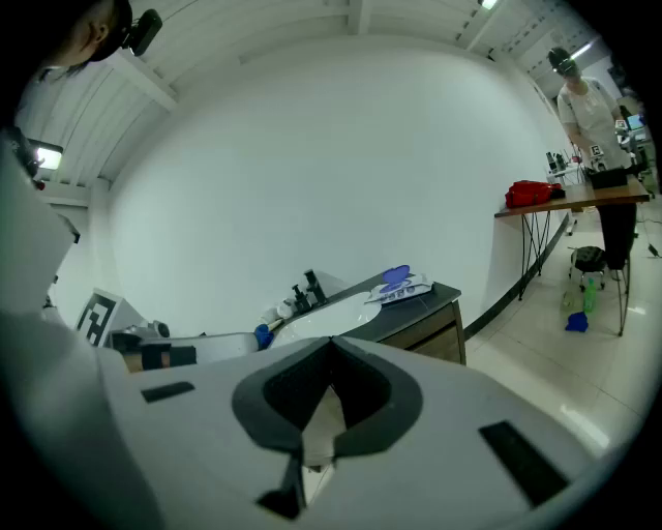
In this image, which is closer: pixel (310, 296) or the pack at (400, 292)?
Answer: pack at (400, 292)
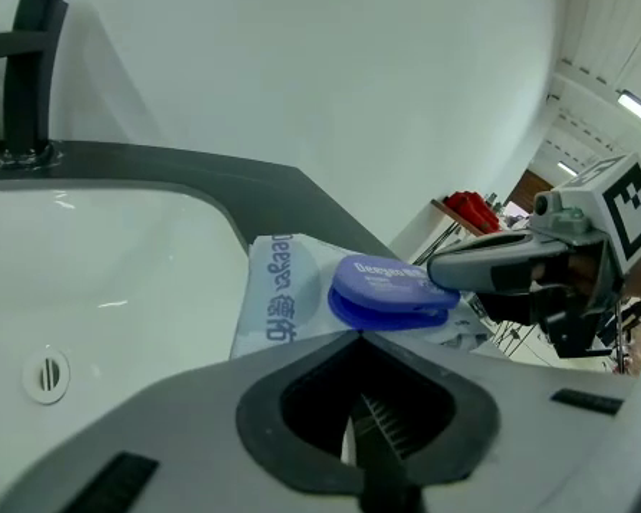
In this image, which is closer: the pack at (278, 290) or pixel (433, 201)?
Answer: pack at (278, 290)
